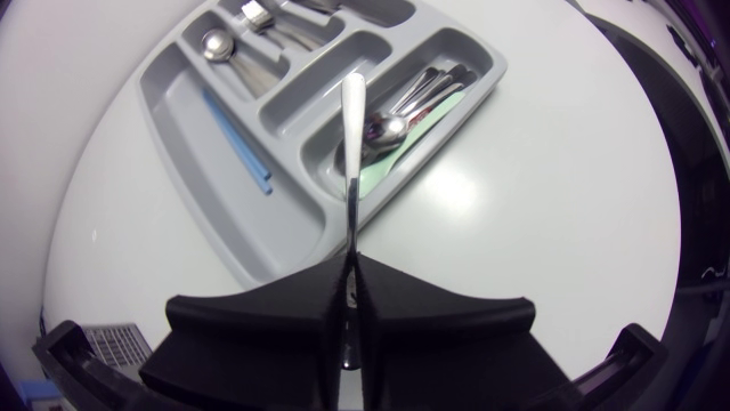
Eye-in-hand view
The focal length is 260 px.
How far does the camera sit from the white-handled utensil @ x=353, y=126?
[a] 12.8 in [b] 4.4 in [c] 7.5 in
[b] 4.4 in

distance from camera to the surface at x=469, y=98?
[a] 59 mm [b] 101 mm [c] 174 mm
[c] 174 mm

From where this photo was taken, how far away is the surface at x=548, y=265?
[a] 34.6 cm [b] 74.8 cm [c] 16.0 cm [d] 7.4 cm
[c] 16.0 cm

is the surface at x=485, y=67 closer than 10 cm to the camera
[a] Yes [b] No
[b] No

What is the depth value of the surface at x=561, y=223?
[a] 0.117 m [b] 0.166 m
[b] 0.166 m

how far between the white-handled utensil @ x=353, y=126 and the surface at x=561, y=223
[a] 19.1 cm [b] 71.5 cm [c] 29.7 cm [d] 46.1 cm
[a] 19.1 cm

